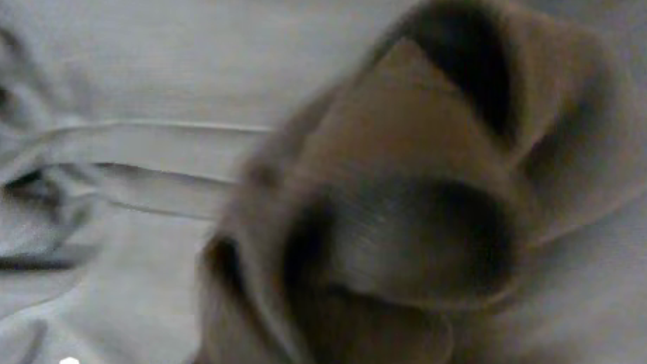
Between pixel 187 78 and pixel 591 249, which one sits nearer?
pixel 591 249

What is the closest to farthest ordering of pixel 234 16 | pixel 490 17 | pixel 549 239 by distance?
1. pixel 490 17
2. pixel 549 239
3. pixel 234 16

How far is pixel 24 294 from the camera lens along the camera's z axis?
199 millimetres

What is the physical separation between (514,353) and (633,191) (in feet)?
0.217

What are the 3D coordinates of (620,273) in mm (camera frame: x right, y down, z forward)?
(99, 31, 159)

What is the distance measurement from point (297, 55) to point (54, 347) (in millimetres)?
190

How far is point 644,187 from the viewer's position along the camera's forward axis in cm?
15.1

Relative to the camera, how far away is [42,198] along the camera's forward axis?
186 mm

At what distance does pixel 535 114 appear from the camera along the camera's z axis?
124 millimetres

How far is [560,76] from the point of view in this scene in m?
0.130

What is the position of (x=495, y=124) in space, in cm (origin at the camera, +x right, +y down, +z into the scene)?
(4.5, -1.5, 12.6)

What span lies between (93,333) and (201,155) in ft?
0.353

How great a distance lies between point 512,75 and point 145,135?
0.147m

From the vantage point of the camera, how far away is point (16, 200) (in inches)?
7.02

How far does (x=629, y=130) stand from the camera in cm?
14.5

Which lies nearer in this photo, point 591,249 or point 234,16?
point 591,249

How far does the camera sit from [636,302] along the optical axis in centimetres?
16.2

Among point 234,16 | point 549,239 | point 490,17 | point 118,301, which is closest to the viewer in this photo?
point 490,17

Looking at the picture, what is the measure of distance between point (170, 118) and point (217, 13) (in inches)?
1.87

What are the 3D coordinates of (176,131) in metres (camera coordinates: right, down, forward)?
(-0.064, -0.022, 0.193)

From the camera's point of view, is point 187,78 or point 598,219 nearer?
point 598,219

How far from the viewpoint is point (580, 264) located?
0.159 meters

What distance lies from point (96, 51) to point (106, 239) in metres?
0.086
